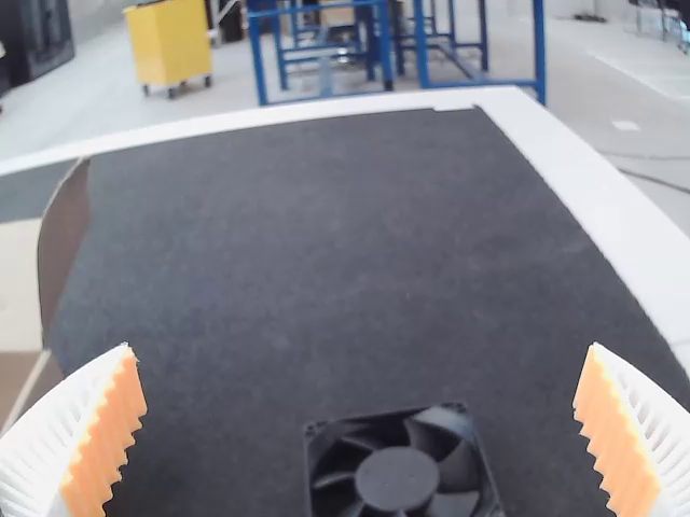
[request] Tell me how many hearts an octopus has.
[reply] An octopus has three hearts.
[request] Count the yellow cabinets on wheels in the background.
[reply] There is one yellow cabinet on wheels.
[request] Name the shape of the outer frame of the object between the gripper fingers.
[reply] Square with rounded corners
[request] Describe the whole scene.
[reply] A black cooling fan lies on a dark surface with a white border, between two ridged orange and white gripper fingers. Part of something brown, like cardboard, is at the left edge. In the blurry background are blue metal frames and a yellow cabinet on wheels, standing on a pale floor.
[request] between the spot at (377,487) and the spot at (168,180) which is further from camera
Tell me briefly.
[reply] Looks like the spot at (168,180).
